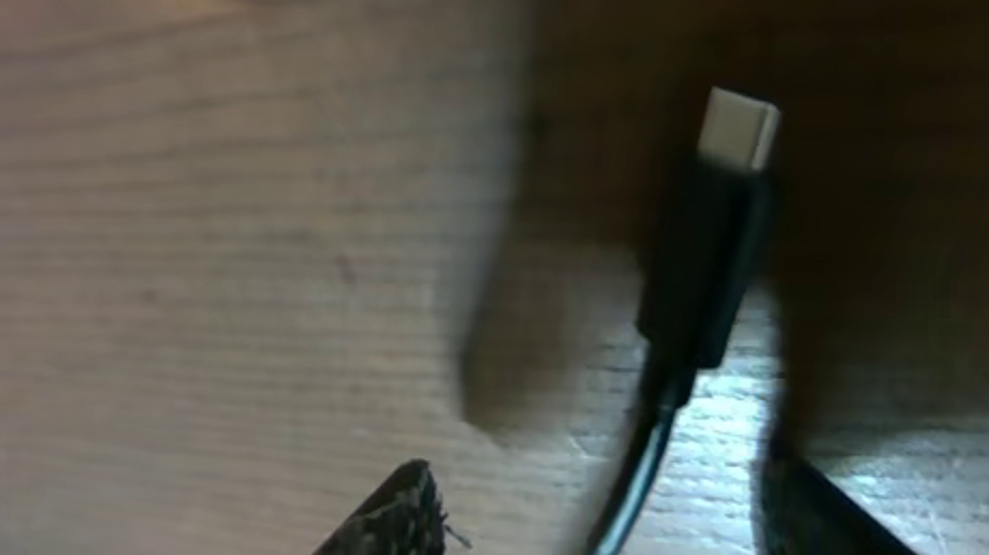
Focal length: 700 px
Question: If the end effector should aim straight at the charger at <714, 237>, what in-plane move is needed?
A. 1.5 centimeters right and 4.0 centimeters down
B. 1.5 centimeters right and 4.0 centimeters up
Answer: B

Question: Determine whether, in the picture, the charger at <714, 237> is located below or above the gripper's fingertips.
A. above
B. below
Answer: A

